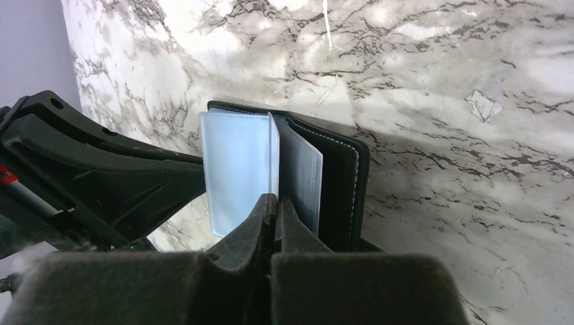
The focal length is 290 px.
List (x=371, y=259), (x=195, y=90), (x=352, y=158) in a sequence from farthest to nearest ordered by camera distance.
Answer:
(x=195, y=90)
(x=352, y=158)
(x=371, y=259)

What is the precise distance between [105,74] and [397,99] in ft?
1.338

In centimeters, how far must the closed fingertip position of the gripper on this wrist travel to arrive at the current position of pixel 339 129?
4.8

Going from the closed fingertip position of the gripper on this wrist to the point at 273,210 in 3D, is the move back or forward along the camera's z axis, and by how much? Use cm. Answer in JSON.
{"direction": "back", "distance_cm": 2.8}

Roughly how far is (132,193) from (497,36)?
209mm

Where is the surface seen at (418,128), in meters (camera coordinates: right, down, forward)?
(0.055, -0.015, 0.123)

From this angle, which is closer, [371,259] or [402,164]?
[371,259]

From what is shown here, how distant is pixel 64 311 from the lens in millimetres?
30

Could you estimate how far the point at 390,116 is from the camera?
13.0 centimetres

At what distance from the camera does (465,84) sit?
10.7 centimetres

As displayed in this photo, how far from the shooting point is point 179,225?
0.330 metres

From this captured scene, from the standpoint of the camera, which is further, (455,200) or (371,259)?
(455,200)

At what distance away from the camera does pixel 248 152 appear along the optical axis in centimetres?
18.6

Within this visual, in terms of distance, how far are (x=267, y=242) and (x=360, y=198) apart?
0.059 metres

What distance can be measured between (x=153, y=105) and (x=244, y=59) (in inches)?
6.28

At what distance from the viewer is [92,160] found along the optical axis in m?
0.167

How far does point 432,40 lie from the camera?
0.112m

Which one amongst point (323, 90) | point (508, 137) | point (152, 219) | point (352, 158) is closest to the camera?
point (508, 137)

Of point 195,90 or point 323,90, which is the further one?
point 195,90

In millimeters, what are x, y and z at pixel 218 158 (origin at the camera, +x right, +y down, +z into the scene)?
(-48, -4, 200)

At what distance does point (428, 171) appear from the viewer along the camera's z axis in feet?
0.407

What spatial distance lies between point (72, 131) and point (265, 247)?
164 mm

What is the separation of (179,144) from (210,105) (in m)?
0.081

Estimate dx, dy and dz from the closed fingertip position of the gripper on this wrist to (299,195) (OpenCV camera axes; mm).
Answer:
(11, -3, 0)

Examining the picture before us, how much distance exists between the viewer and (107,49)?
1.196 feet

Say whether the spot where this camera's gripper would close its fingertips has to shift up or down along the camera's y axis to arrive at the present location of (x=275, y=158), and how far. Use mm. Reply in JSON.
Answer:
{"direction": "up", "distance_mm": 22}

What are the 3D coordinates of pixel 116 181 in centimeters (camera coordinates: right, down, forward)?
(-10.9, 1.1, 18.5)
